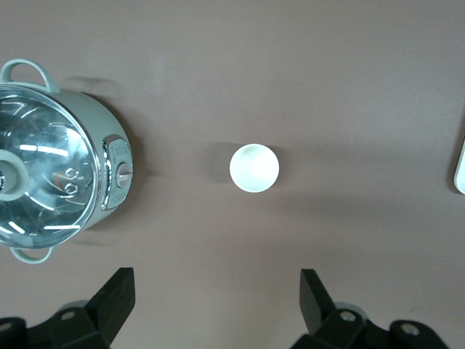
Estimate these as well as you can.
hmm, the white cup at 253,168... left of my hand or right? Right.
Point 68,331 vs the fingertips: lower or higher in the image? Point 68,331 is lower in the image.
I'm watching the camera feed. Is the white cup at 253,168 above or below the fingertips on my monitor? In the picture, the white cup at 253,168 is above the fingertips.
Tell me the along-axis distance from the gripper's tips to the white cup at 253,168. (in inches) 12.0 inches forward.
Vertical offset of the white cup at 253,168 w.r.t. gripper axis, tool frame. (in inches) Shift 2.0 inches up to line up.
